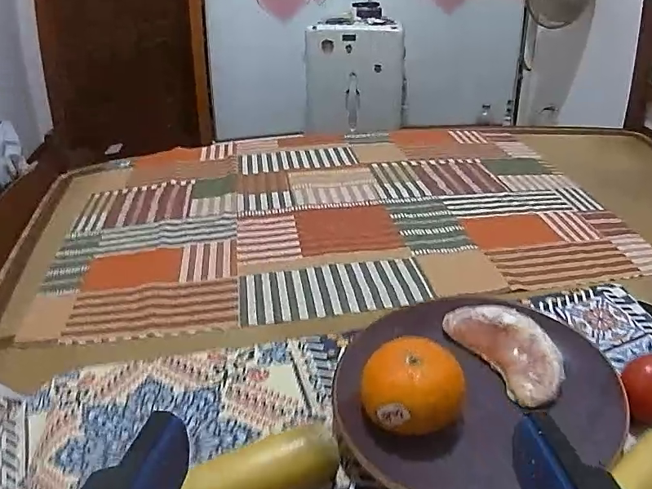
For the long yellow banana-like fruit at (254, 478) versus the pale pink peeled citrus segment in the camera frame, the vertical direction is down.
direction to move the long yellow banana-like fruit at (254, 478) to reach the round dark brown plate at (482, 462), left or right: right
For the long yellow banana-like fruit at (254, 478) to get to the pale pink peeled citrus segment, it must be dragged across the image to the right.
